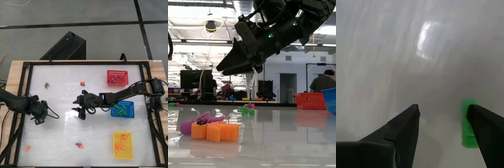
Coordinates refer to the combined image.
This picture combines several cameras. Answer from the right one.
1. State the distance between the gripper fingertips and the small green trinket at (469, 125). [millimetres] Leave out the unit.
19
